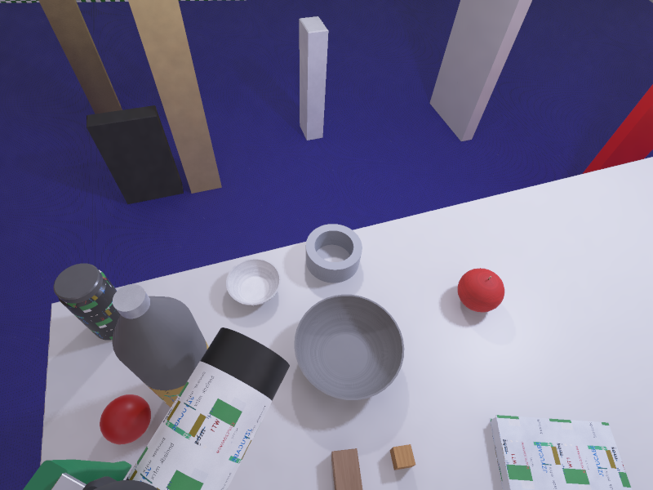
- What's the z-distance of the ball located at (x=125, y=419) from the camera? Answer in a sentence.
- The ball located at (x=125, y=419) sits about 53.9 centimetres away.
- Going by depth from the camera, is the bottle located at (x=157, y=340) the nearer one relative to the jar located at (x=88, y=298)?
- Yes.
- In this image, which is closer: the bowl located at (x=348, y=347) or point (x=314, y=222)? Answer in a sentence.
- The nearer one is the bowl located at (x=348, y=347).
- How far is point (x=486, y=278) from me, looking through this camera? Answer in a sentence.
- The depth is 69.3 centimetres.
- Estimate the distance that separates point (x=486, y=278) and the bottle located at (x=157, y=340). Tell me briefly.
- Roughly 54.6 centimetres in a straight line.
- Measure the bowl located at (x=348, y=347) to the ball located at (x=125, y=419), straight line. Answer in a sentence.
- I get 35.3 centimetres.
